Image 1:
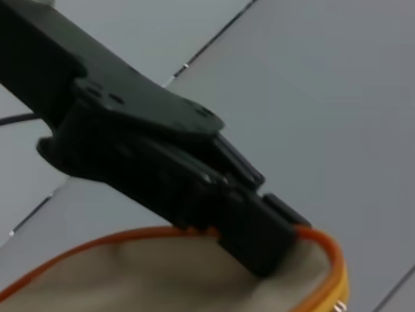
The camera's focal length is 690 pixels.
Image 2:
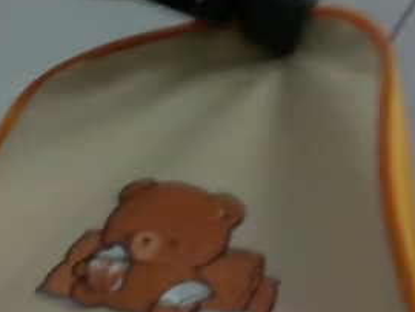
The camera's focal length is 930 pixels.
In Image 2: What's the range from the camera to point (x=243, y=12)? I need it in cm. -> ~29.1 centimeters
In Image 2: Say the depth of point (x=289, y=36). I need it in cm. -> ~29.1 centimeters
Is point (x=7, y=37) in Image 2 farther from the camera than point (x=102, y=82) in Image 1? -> Yes
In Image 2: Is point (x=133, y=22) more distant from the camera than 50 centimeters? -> Yes
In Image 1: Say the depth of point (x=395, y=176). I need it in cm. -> ~65.9 centimeters
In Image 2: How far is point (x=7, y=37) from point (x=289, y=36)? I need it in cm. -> ~62.7 centimeters
